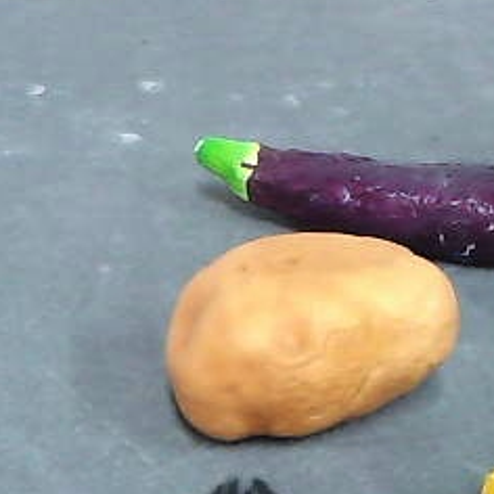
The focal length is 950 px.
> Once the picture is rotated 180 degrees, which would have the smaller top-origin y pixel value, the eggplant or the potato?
the potato
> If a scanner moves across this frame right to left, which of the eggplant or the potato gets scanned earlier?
the eggplant
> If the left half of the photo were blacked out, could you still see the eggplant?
yes
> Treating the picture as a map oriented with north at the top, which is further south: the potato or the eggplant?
the potato
